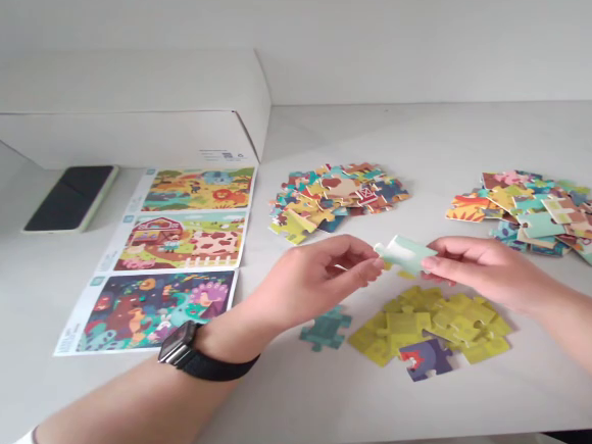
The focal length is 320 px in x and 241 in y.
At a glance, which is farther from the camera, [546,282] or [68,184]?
[68,184]

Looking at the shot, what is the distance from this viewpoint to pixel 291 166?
553mm

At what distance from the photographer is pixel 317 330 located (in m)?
0.358

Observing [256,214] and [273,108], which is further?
[273,108]

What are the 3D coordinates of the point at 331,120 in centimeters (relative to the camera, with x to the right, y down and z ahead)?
(7.4, -26.1, 64.3)

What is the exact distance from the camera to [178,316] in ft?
1.326

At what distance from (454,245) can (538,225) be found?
7.44 inches

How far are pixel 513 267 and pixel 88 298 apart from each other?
489 millimetres

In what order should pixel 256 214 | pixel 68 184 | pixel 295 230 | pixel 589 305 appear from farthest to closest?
1. pixel 68 184
2. pixel 256 214
3. pixel 295 230
4. pixel 589 305

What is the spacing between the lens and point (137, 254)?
485 millimetres

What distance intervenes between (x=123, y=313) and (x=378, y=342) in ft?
0.993

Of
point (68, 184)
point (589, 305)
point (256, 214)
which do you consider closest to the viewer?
point (589, 305)

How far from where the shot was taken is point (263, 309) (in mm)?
275

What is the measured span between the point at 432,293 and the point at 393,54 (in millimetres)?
605

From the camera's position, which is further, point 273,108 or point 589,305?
point 273,108

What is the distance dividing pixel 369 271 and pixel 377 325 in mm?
113

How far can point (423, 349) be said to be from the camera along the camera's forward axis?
1.026 ft

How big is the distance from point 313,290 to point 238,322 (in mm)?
69

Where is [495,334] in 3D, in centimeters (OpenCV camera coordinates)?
(22.2, 16.6, 31.1)

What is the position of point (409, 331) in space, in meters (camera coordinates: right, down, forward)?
(0.126, 0.161, 0.329)

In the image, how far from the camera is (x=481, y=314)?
32.3cm

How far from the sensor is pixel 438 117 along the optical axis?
1.993 feet

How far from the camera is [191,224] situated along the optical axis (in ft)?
1.660
